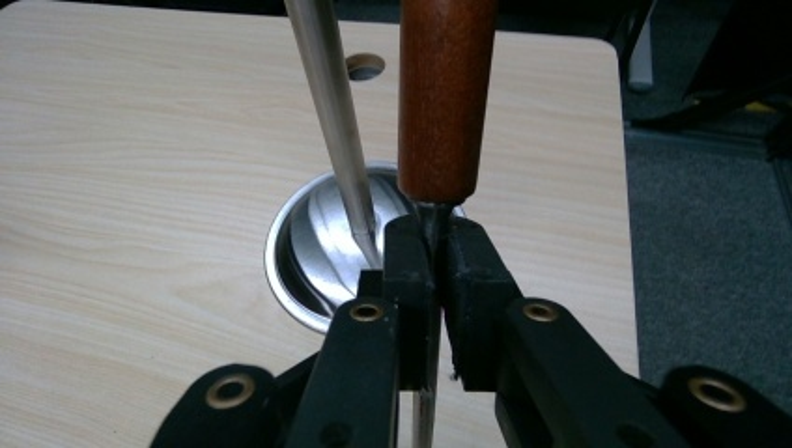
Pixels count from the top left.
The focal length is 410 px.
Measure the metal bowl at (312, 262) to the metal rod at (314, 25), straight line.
173 millimeters
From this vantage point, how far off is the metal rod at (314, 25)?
151 millimeters
